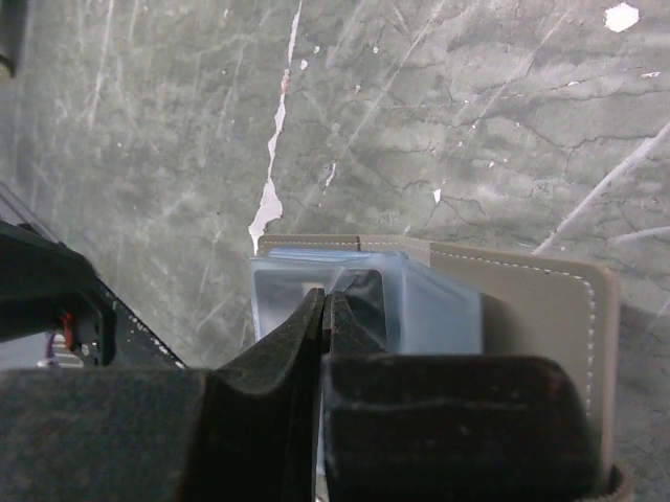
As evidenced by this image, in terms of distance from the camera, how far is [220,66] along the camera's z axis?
0.672ft

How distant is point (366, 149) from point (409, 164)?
0.020 m

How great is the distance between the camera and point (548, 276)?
0.104 m

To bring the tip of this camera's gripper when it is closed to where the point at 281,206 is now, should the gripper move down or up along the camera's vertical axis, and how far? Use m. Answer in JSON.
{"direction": "up", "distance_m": 0.036}

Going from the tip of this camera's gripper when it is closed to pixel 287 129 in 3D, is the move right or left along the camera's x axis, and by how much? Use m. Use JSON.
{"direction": "left", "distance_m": 0.022}

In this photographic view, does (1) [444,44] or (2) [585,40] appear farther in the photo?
(1) [444,44]

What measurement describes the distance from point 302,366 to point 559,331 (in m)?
0.068

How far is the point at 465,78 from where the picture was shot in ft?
0.434

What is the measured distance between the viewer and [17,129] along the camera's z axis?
409 mm

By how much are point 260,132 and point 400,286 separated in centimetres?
10.3

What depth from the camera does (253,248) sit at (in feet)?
0.685

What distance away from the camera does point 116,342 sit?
1.084 ft

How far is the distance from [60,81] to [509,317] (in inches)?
14.96

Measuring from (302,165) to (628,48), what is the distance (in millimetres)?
120

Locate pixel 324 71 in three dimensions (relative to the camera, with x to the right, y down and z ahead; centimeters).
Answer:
(-0.8, -7.2, 16.6)

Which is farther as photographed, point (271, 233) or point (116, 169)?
point (116, 169)

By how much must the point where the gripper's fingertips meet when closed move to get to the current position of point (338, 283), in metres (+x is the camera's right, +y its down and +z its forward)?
(0.002, -0.004, 0.002)

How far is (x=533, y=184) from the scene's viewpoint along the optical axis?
12.4cm

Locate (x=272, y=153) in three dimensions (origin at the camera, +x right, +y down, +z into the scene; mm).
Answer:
(-33, -44, 191)

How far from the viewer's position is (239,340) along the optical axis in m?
0.228

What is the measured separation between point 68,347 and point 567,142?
0.426 meters

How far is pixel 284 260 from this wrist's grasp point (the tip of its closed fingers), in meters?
0.029

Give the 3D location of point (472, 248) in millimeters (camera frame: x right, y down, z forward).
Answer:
(39, 0, 125)

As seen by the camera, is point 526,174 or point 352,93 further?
point 352,93

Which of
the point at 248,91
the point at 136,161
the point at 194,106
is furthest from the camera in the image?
the point at 136,161

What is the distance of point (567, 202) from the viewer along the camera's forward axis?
11.9 centimetres

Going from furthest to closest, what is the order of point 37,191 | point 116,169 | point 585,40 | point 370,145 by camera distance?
point 37,191 > point 116,169 > point 370,145 > point 585,40
